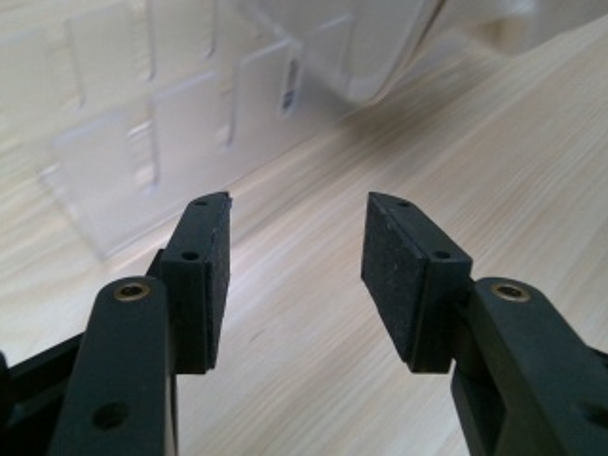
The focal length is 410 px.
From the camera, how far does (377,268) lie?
0.104 metres

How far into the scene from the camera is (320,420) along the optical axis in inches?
5.92

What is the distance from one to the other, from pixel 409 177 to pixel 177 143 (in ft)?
0.426

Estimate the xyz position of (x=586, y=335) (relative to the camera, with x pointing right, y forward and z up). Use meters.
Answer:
(0.121, 0.187, -0.046)

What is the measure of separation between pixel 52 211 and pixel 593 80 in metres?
0.371

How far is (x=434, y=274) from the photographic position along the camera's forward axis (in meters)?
0.080

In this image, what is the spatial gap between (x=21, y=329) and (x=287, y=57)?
0.510ft

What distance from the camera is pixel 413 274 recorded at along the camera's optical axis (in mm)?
83

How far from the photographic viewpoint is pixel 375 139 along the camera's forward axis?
248mm

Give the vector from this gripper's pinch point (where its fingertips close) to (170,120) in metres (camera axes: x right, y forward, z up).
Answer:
(-0.051, 0.038, 0.042)

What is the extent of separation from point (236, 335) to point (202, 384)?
0.076ft

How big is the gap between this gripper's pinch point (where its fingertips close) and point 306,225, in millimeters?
92

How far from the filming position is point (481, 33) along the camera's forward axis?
157mm

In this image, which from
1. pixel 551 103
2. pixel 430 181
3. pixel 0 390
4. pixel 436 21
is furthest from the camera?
pixel 551 103

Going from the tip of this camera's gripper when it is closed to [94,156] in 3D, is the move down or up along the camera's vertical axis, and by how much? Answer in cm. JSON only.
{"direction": "up", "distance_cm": 2.6}

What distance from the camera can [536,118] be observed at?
280 mm

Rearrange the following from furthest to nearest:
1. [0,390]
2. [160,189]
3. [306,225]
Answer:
[306,225] → [160,189] → [0,390]

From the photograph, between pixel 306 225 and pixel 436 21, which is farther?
pixel 306 225

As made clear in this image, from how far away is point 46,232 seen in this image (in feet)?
0.591

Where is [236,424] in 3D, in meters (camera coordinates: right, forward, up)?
(-0.024, 0.145, -0.070)

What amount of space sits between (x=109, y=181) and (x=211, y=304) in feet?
0.304

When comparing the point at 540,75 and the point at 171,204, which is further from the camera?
the point at 540,75

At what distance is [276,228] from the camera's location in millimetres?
200

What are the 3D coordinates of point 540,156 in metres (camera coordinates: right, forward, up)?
(0.141, 0.257, 0.043)

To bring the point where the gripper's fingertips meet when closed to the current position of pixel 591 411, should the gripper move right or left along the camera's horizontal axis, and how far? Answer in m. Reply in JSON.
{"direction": "right", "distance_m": 0.034}

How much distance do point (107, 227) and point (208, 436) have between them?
90 mm

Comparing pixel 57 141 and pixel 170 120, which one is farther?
pixel 170 120
